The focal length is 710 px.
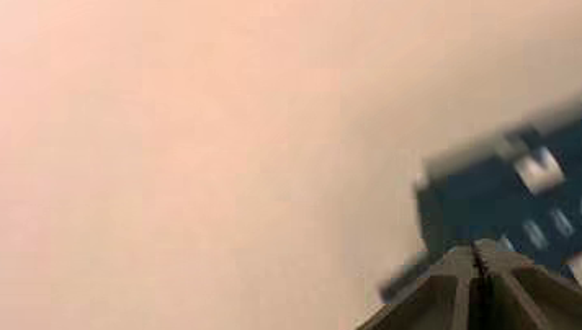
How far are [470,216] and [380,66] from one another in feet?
0.58

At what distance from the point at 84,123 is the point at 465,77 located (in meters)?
0.26

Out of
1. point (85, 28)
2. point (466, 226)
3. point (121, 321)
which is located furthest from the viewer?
point (85, 28)

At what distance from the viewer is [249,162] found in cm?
48.4

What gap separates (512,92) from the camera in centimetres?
46.4

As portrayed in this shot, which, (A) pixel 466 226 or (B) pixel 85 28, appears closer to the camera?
(A) pixel 466 226

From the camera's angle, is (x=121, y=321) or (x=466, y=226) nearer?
(x=466, y=226)

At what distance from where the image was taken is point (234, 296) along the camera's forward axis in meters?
0.45

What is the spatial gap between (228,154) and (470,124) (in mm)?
163

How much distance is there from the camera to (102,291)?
46.9 centimetres

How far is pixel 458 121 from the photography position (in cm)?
46.3

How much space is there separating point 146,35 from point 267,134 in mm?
128

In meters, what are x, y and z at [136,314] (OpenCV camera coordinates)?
(-0.090, 0.091, 0.457)

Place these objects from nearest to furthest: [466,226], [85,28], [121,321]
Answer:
1. [466,226]
2. [121,321]
3. [85,28]

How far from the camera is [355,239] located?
446 mm

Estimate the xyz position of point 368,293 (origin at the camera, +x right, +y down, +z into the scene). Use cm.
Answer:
(4.8, 7.8, 42.9)

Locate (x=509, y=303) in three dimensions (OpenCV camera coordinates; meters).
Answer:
(0.033, 0.021, 0.105)

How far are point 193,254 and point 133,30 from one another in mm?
184

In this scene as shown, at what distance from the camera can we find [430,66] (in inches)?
19.07

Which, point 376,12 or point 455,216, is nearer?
point 455,216

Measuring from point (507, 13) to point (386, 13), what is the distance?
88 mm

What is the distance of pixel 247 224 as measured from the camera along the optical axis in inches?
18.33

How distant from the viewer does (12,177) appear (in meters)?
0.52
